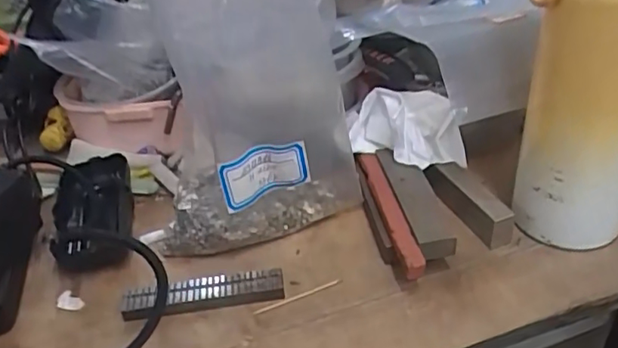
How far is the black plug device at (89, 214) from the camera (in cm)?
42.6
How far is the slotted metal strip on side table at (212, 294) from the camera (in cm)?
35.1
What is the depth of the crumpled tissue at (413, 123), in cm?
42.0
